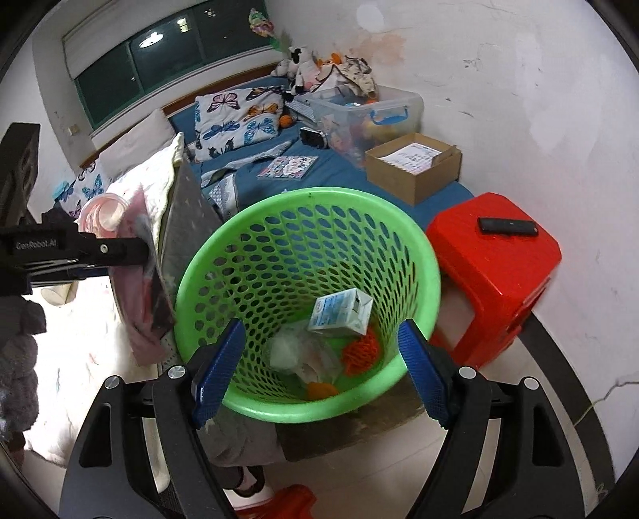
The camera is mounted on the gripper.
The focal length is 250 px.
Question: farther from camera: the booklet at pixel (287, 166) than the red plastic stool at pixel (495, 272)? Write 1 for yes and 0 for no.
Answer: 1

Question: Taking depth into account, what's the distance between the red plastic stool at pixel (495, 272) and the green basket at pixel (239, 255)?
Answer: approximately 44.2 centimeters

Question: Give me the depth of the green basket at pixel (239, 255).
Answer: approximately 32.7 centimeters

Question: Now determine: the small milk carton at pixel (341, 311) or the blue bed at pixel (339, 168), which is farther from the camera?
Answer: the blue bed

